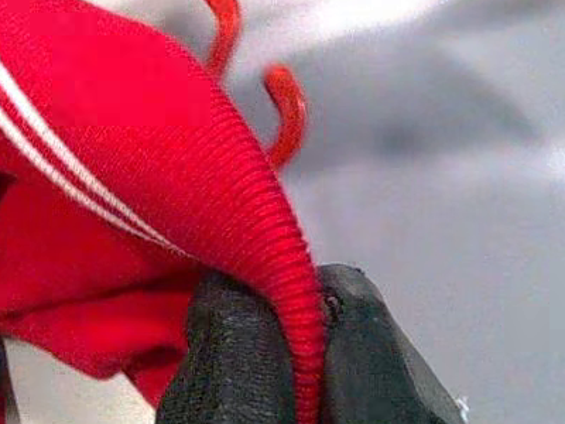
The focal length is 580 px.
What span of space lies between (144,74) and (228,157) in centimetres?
2.1

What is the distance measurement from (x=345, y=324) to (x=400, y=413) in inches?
0.50

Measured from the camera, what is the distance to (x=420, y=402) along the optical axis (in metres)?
0.06

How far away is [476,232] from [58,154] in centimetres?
16.9

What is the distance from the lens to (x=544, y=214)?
0.21m

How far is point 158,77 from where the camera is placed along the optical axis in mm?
83

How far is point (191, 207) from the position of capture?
0.07 m

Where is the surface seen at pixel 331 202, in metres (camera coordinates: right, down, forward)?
(0.020, -0.004, 0.243)

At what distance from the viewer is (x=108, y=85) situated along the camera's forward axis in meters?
0.08

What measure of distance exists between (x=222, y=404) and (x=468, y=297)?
17.0cm

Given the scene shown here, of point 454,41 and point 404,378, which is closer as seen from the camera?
point 404,378

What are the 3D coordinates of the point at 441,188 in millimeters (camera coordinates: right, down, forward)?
(60, -9, 227)

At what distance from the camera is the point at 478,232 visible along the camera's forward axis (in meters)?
0.22

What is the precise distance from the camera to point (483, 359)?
203mm

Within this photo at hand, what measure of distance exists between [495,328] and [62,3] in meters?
0.17

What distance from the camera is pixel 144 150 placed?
0.08 m

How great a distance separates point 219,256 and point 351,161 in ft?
0.58

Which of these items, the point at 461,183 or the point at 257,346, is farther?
the point at 461,183

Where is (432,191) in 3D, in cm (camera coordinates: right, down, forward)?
(5.7, -0.8, 22.8)

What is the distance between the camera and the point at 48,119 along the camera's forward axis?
8.6 centimetres

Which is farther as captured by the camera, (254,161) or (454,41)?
(454,41)
